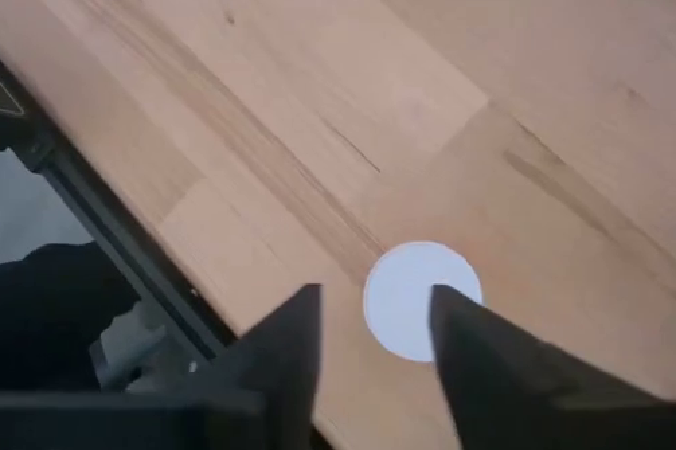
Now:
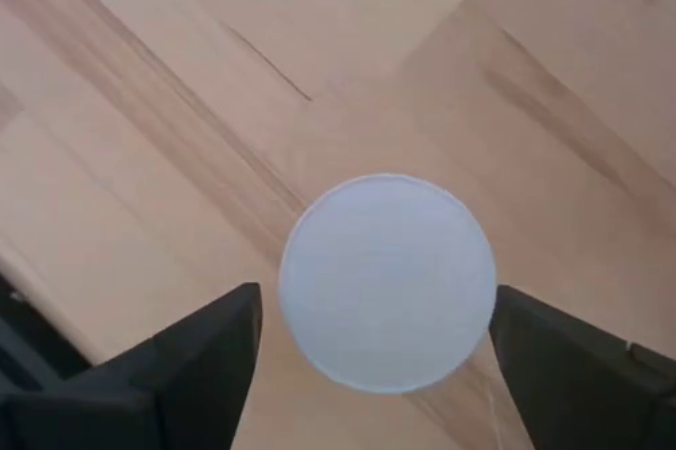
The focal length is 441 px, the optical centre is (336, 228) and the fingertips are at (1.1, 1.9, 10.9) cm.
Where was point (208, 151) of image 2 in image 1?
[315, 206]
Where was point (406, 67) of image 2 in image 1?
[447, 150]
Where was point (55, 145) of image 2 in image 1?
[221, 200]
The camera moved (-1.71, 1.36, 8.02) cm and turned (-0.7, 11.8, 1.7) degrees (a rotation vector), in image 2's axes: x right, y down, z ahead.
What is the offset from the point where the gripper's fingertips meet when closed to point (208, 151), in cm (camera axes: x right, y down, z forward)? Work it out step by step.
Same point in image 1: (315, 206)
Lens distortion: small
With the camera's turn undone = (315, 206) rotated by (0.7, -11.8, -1.7) degrees = (221, 202)
Disparity in y = 202 - 151 = 51 px
Pixels from centre = 202 - 228 = -26 px
Depth = (focal length · move down - pixels from centre · move ahead) / disparity = (441 · 1.36 - (-26) · 8.02) / 51 = (599.76 - (-208.52)) / 51 = 808.28 / 51 = 15.8 cm
Right of the camera = (x - centre x) · depth / focal length = (208 - 336) · 15.8 / 441 = -4.6 cm
Down from the camera = (y - centre y) · depth / focal length = (151 - 228) · 15.8 / 441 = -2.8 cm
Offset = (right, down, depth) - fingertips = (-4.6, -2.8, 15.8) - (1.1, 1.9, 10.9) = (-5.7, -4.7, 4.9) cm
Would the fingertips close on that exact spot? no
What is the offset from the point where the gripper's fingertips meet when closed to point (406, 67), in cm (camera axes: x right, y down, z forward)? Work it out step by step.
Same point in image 1: (447, 150)
Lens distortion: small
With the camera's turn undone = (447, 150) rotated by (0.7, -11.8, -1.7) degrees = (352, 145)
Disparity in y = 145 - 67 = 78 px
Pixels from centre = 145 - 228 = -83 px
Depth = (focal length · move down - pixels from centre · move ahead) / disparity = (441 · 1.36 - (-83) · 8.02) / 78 = (599.76 - (-665.66)) / 78 = 1265.42 / 78 = 16.2 cm
Right of the camera = (x - centre x) · depth / focal length = (406 - 336) · 16.2 / 441 = 2.6 cm
Down from the camera = (y - centre y) · depth / focal length = (67 - 228) · 16.2 / 441 = -5.9 cm
Offset = (right, down, depth) - fingertips = (2.6, -5.9, 16.2) - (1.1, 1.9, 10.9) = (1.5, -7.8, 5.3) cm
Would the fingertips close on that exact spot? no
